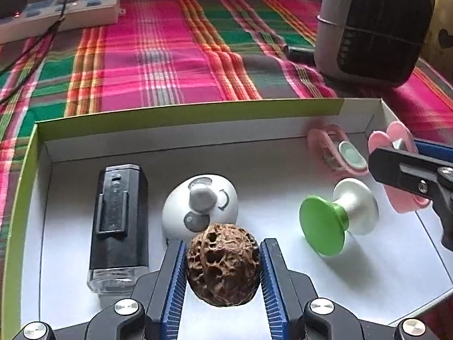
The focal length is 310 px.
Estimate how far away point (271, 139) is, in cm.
21.1
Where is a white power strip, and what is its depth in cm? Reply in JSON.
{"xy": [93, 9], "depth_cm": 30.8}
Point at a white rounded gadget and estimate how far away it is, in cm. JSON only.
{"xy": [201, 200], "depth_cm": 14.5}
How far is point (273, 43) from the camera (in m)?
0.331
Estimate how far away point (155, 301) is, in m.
0.082
